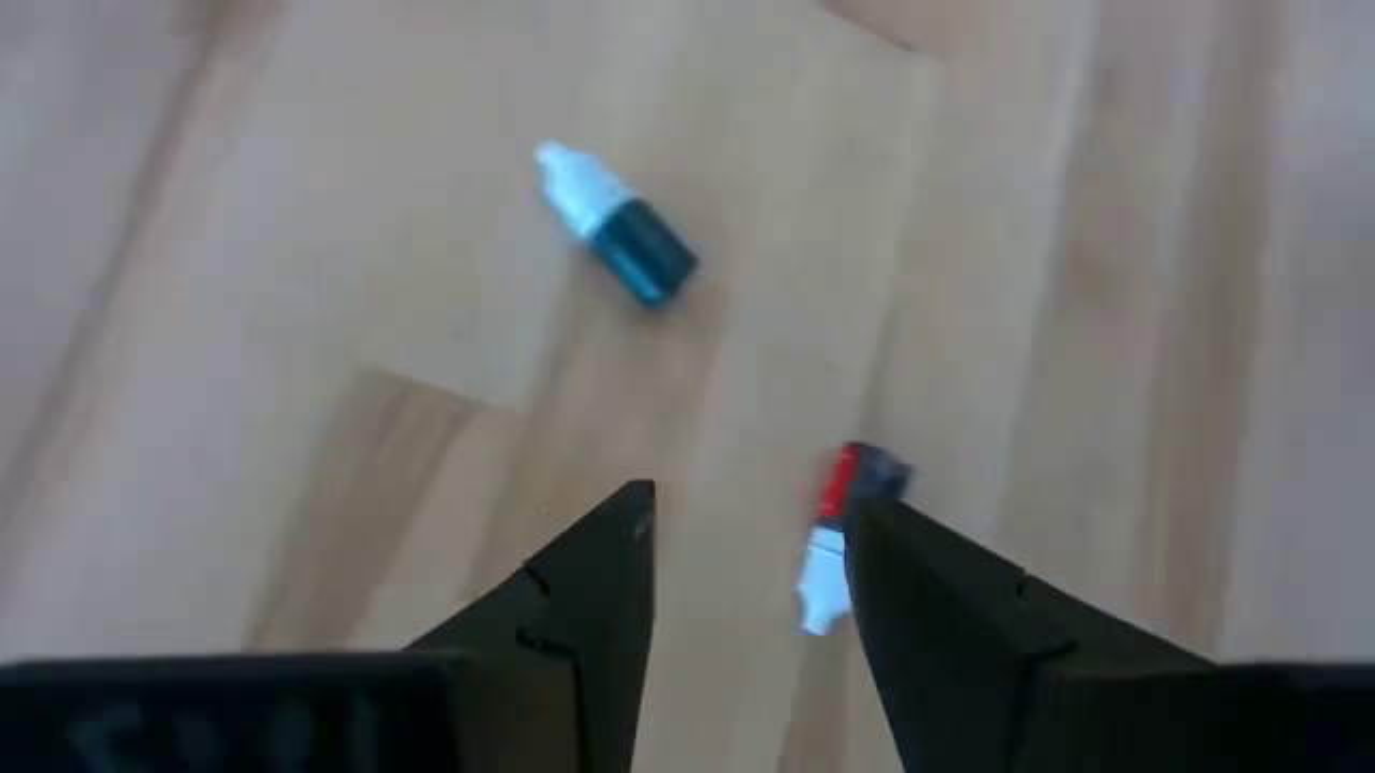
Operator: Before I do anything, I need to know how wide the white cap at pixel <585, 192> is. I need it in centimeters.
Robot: Approximately 1.6 cm
